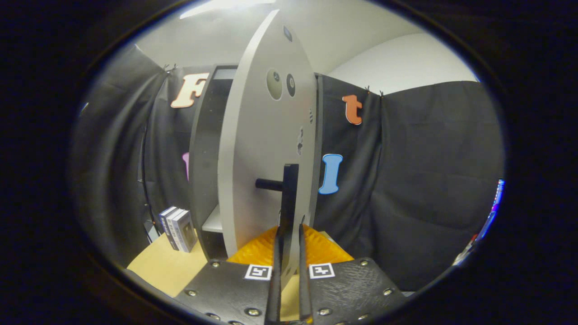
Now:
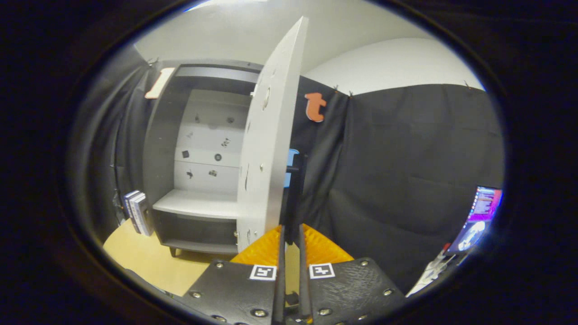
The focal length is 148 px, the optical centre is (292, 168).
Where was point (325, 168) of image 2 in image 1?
[367, 171]
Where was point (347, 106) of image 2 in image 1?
[381, 107]
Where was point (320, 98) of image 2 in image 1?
[356, 100]
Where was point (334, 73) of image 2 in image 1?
[361, 72]
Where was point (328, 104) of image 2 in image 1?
[364, 106]
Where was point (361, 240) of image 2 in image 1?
[401, 241]
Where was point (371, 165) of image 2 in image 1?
[412, 166]
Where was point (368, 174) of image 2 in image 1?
[409, 175]
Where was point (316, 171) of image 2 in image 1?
[358, 175]
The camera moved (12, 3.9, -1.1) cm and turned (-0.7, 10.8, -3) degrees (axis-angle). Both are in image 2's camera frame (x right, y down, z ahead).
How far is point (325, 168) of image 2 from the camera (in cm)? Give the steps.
In image 1: (367, 171)
Lens distortion: too large to triangulate
Depth by eye ≈ 125.2 cm
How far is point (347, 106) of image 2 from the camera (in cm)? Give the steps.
In image 1: (381, 107)
Lens distortion: too large to triangulate
Depth by eye ≈ 124.7 cm
